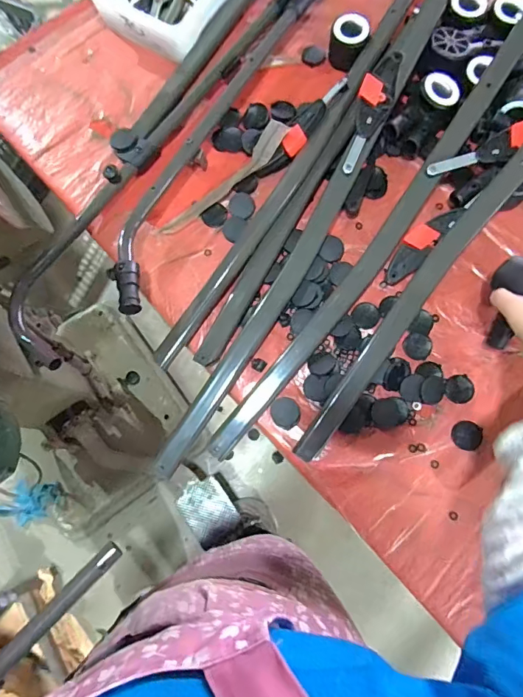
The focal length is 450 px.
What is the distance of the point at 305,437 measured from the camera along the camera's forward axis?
53.4 centimetres

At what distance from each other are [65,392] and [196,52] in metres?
0.754

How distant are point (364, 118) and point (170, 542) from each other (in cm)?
117.2

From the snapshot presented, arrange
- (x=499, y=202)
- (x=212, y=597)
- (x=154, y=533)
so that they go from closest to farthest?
(x=212, y=597), (x=499, y=202), (x=154, y=533)

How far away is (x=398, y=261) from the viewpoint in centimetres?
56.9

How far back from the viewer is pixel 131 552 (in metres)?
1.290

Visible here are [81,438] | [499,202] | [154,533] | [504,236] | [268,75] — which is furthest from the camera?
[154,533]

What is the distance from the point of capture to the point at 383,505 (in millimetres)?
528

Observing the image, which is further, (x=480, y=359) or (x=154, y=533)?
(x=154, y=533)

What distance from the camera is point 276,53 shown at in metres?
0.685

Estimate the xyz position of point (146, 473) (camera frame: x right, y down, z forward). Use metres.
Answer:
(-0.332, 0.362, 1.305)

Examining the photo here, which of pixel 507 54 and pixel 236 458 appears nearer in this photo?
pixel 507 54

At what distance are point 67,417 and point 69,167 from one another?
714 millimetres

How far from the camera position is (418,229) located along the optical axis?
569mm

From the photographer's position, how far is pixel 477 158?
562 mm

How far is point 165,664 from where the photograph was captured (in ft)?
0.758

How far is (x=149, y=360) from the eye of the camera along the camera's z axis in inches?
51.26

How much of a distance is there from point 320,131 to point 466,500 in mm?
502

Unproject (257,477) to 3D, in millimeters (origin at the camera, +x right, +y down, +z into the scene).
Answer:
(-12, 379, 1330)

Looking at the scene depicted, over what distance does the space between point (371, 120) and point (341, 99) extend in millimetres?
61

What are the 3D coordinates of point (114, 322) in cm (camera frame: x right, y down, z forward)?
(-43.9, -7.8, 134.7)

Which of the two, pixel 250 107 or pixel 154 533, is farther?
pixel 154 533

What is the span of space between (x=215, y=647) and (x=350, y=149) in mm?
550
